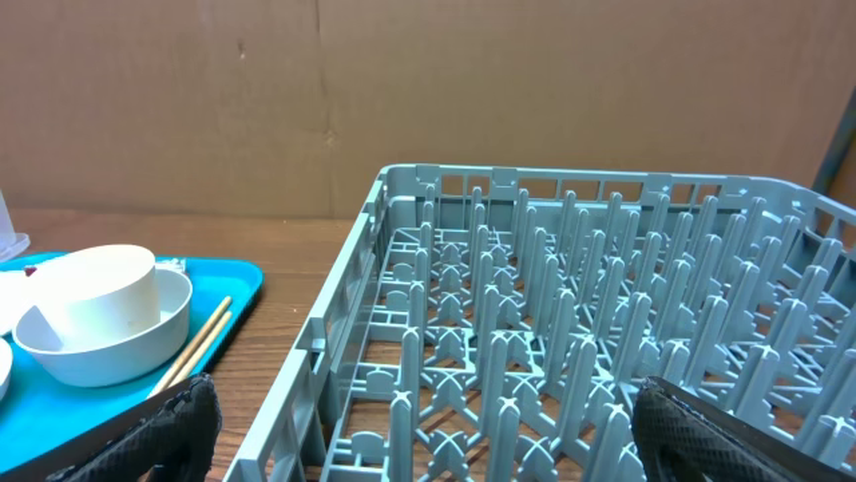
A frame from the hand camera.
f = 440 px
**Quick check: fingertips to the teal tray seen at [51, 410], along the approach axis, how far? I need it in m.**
0.159

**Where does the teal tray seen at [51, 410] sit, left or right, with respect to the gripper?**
left

